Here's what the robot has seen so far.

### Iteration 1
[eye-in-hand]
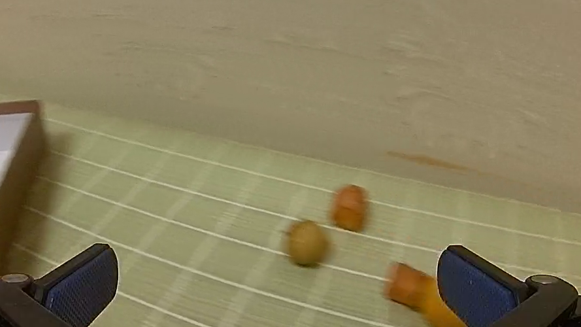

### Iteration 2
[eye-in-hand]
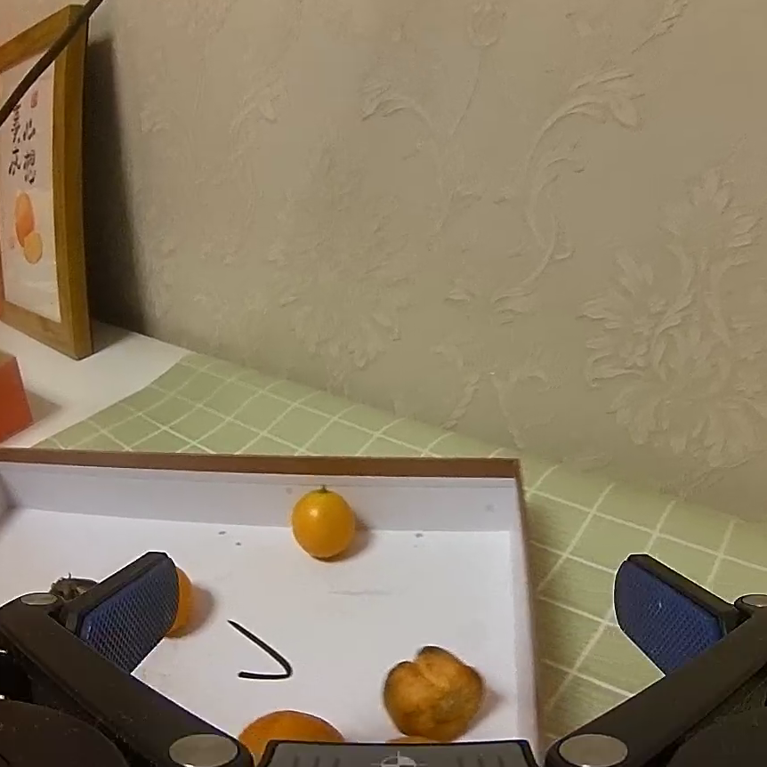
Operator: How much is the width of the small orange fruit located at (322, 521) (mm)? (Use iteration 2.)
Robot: ~37 mm
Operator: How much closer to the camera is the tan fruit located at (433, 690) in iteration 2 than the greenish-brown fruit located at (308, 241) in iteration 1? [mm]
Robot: 51 mm
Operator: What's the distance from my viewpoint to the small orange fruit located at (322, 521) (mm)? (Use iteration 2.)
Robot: ~323 mm
